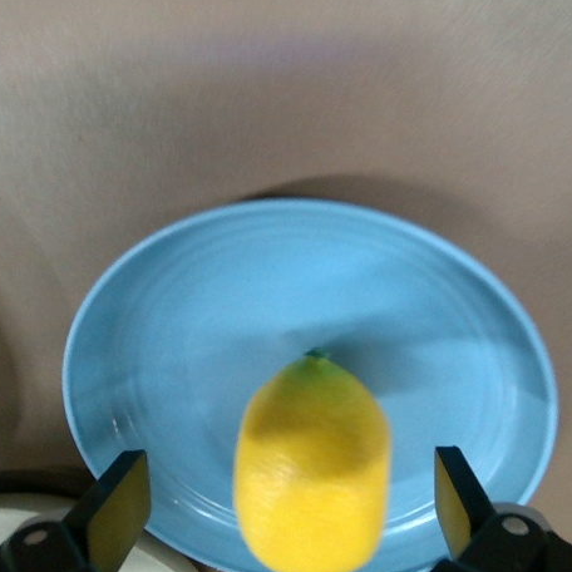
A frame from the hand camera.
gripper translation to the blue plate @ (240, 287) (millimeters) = 23 left, 52 up and 38 forward
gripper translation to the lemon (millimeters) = 7 right, 4 up and 2 forward
